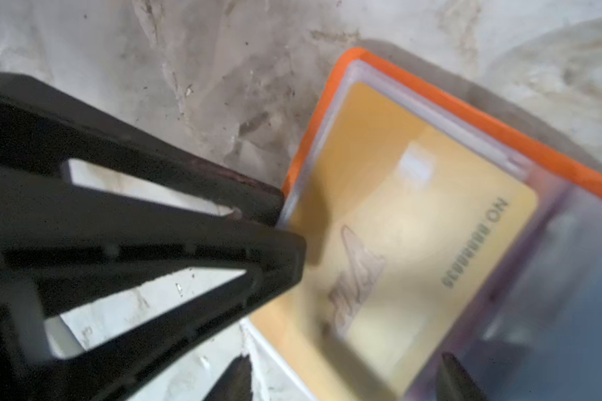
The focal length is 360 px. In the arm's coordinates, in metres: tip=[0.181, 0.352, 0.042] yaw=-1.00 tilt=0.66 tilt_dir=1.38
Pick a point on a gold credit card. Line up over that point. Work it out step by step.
Gold credit card: pixel (410, 215)
Where the gripper would land: (359, 357)
Error right in the picture ≈ 0.016 m
Error up in the picture ≈ 0.040 m
Picture right, in the arm's axes = (cos(yaw), sin(yaw)) = (cos(-1.00), sin(-1.00)) = (0.540, -0.841)
Picture up, in the arm's axes = (-sin(yaw), cos(yaw)) = (0.841, 0.540)
Move = error right * picture right + error up * picture up = 0.016 * (0.540, -0.841) + 0.040 * (0.841, 0.540) = (0.042, 0.008) m
Goal = tip + move = (0.181, 0.352) + (0.042, 0.008) = (0.223, 0.360) m
Distance to move = sqrt(0.042^2 + 0.008^2) = 0.043 m
Lined up before moving (within 0.02 m)? 0.043 >= 0.02, so no
